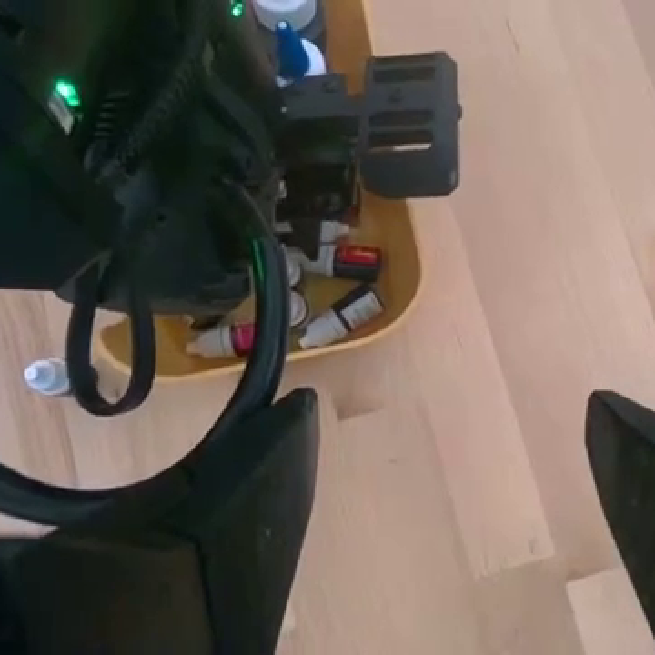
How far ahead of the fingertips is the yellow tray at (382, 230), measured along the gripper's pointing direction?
22.4 centimetres ahead.
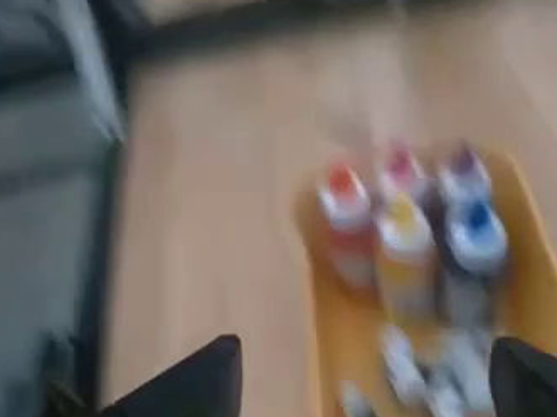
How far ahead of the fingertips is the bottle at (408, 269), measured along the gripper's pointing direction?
19.4 centimetres ahead.
